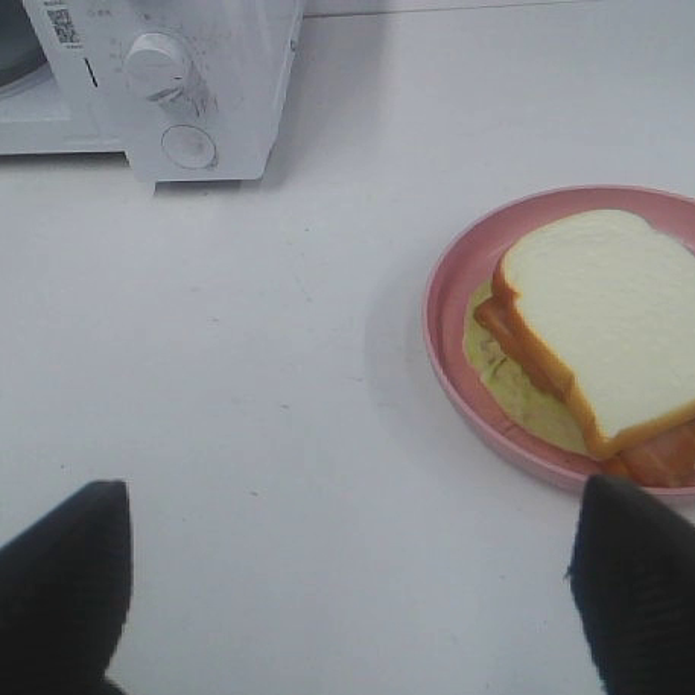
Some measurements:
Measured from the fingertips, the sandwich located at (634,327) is 29.0 centimeters away.
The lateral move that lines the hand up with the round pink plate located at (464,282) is 7.3 centimeters to the right.
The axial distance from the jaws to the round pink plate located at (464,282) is 33.0 centimeters.
